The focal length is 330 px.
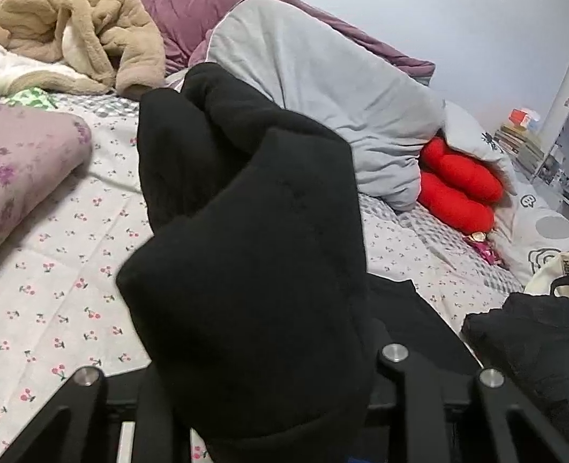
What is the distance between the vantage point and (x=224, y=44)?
2.464 feet

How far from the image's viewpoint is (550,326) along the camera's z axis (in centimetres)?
42.1

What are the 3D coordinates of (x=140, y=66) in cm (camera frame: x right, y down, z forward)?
(-33.7, -37.6, 64.0)

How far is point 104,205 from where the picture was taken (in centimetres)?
41.6

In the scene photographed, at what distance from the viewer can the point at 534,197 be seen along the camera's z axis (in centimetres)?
98.0

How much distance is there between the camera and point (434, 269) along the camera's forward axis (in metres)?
0.72

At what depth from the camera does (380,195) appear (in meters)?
0.87

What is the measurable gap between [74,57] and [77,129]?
0.39 meters

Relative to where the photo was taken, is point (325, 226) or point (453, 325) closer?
point (325, 226)

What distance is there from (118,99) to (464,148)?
103.0cm

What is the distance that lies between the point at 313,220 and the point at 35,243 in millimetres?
378

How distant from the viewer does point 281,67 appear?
2.523ft

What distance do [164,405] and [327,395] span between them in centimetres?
3.6

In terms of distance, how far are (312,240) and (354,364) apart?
31 mm

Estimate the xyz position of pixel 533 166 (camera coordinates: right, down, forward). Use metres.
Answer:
(1.192, -0.293, 1.222)

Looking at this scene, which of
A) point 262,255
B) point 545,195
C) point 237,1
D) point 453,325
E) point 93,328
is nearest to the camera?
point 262,255

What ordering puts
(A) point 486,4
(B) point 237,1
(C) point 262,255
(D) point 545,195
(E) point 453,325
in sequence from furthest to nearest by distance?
(D) point 545,195, (A) point 486,4, (B) point 237,1, (E) point 453,325, (C) point 262,255

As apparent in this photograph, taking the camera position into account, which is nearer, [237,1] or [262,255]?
[262,255]

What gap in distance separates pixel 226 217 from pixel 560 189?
2.09 metres

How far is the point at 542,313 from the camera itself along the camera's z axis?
1.520ft

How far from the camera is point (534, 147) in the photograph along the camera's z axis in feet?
3.86

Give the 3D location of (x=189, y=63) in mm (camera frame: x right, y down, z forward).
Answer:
(-265, -460, 797)
